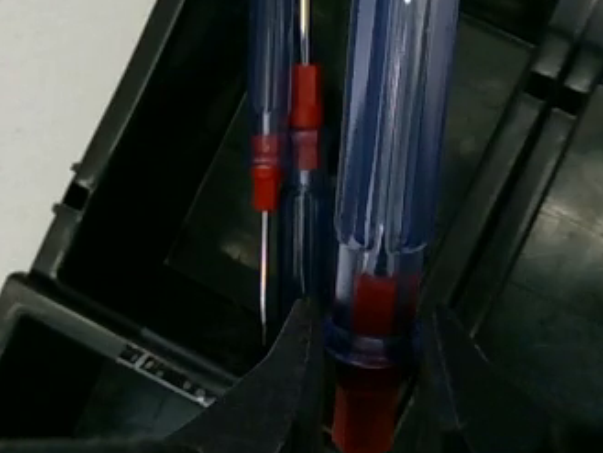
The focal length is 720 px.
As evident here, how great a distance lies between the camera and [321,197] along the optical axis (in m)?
0.263

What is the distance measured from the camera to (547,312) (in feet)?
0.882

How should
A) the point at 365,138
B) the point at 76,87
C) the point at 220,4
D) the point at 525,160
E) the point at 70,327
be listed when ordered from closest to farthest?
the point at 365,138
the point at 525,160
the point at 70,327
the point at 220,4
the point at 76,87

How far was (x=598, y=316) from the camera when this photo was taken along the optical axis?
0.265m

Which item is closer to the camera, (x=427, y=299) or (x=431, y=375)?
(x=431, y=375)

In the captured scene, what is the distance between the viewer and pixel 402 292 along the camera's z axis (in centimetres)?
13.2

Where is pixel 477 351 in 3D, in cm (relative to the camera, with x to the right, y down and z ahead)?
(2.8, 1.9, 11.1)

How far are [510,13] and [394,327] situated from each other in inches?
6.54

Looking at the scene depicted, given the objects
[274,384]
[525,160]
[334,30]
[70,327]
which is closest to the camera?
[274,384]

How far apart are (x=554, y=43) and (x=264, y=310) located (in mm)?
144

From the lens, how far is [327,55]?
0.277 meters

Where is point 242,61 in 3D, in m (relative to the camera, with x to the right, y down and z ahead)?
(-0.022, -0.063, 0.277)

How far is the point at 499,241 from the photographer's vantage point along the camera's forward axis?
7.92 inches

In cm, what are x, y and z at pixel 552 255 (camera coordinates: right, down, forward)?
(9.6, 1.1, 26.8)

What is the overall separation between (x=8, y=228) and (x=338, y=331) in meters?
0.223

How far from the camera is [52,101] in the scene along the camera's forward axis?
1.028 ft

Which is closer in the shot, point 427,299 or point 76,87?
point 427,299

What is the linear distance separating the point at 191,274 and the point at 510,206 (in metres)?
0.144

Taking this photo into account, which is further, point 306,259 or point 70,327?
point 306,259

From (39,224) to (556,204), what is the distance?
0.694 ft

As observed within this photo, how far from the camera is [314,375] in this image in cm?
11.4

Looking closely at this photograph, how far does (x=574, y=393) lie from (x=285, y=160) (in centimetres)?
14.0

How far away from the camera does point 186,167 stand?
0.277 meters
